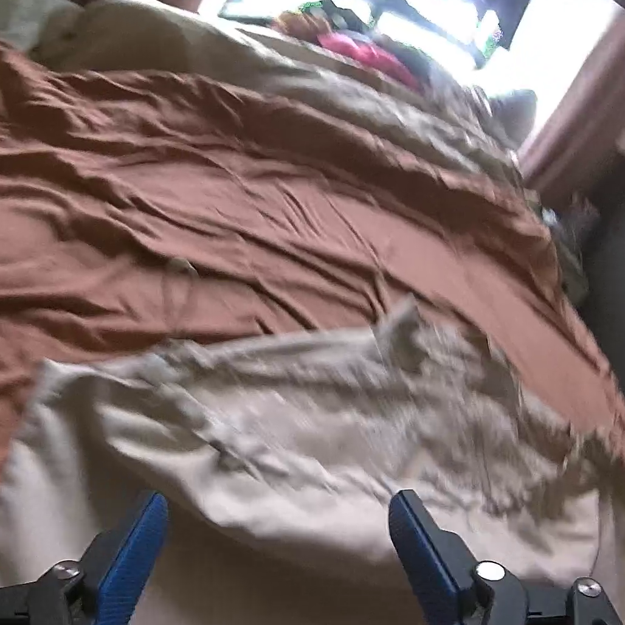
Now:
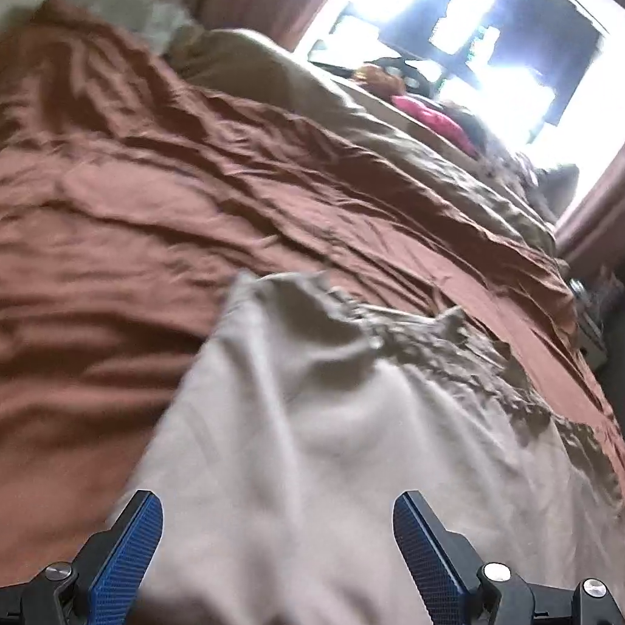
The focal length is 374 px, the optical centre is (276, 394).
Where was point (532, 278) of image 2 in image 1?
[503, 224]
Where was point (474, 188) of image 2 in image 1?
[421, 124]
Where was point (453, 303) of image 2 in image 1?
[403, 287]
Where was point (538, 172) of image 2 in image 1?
[491, 101]
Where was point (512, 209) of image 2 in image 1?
[468, 142]
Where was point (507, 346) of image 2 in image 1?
[483, 333]
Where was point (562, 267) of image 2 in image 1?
[532, 201]
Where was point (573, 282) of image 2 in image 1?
[546, 212]
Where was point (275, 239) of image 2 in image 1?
[131, 261]
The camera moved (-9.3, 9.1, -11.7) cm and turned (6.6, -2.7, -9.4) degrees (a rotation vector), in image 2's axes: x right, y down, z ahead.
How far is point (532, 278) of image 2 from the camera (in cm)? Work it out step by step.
Match in image 1: (503, 224)
Lens distortion: too large to triangulate
Depth by eye: about 78.4 cm
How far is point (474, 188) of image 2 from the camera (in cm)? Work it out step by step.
Match in image 1: (421, 124)
Lens distortion: too large to triangulate
Depth by eye: about 94.0 cm
